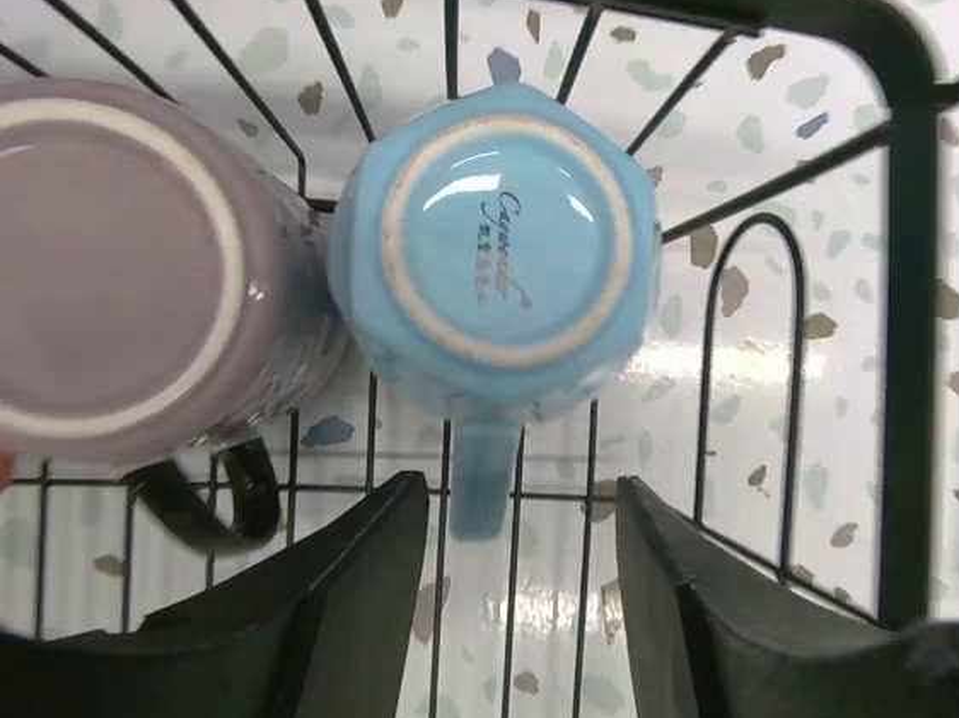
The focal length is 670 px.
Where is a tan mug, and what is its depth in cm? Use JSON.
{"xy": [168, 316], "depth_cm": 13.9}
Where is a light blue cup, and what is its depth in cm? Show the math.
Pixel: (495, 265)
Opposite edges: (342, 196), (598, 388)
Apparent size = sqrt((598 - 342)^2 + (388 - 196)^2) = 320 px
True size: about 6.2 cm
Depth = focal length * true size / apparent size = 670 * 6.2 / 320 = 13.0 cm
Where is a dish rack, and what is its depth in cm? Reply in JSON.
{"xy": [734, 0], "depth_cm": 11.4}
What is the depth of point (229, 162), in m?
0.140
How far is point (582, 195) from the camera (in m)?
0.127
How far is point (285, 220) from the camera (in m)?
0.155
